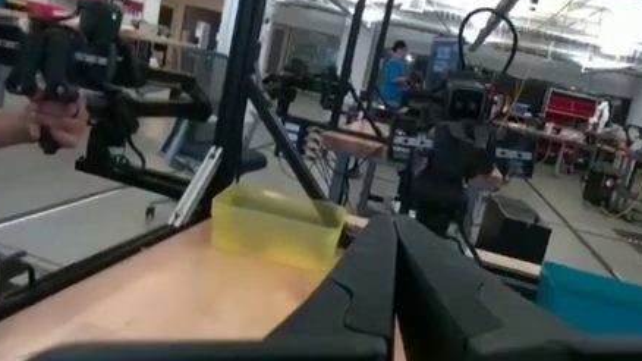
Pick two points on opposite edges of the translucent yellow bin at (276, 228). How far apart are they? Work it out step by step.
Actual size ≈ 17.8 cm
Edges: (212, 213), (338, 240)
Apparent size = sqrt((338 - 212)^2 + (240 - 213)^2) = 129 px
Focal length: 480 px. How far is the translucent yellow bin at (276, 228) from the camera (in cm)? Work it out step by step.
Depth = focal length * actual size / apparent size = 480 * 17.8 / 129 = 66.2 cm
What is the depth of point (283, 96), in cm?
219.6
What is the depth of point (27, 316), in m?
0.431
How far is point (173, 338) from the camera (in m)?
0.449
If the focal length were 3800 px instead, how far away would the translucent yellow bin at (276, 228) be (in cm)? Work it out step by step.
Depth = focal length * actual size / apparent size = 3800 * 17.8 / 129 = 524.3 cm
